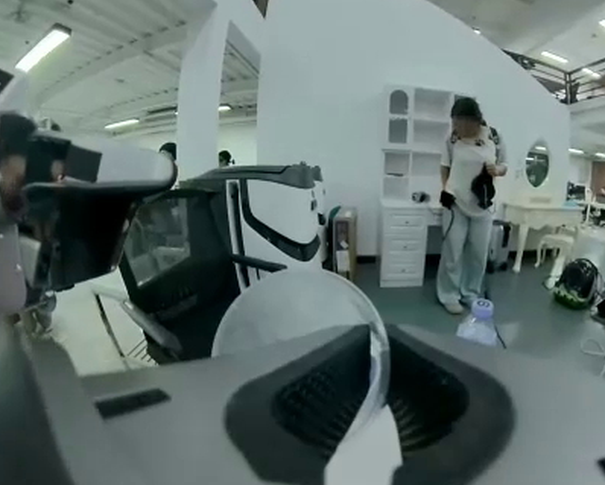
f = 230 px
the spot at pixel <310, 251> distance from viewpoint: 1266 millimeters
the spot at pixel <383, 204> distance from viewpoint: 1819 millimeters
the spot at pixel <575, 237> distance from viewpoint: 1371 millimeters
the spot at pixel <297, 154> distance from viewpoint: 2288 millimeters
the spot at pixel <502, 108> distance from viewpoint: 1575 millimeters
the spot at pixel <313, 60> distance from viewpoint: 1961 millimeters
